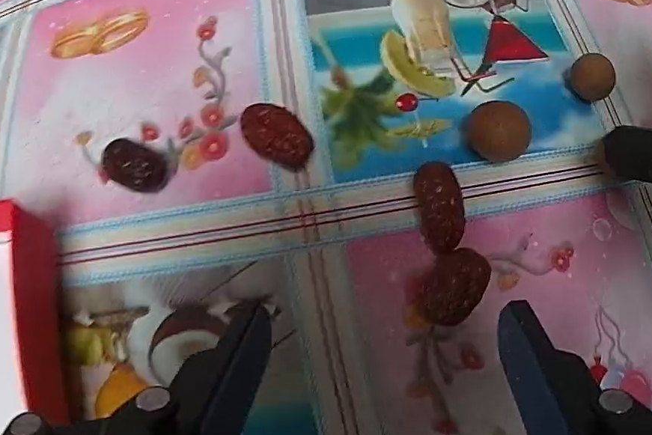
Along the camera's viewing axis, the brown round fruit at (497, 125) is 16cm out.
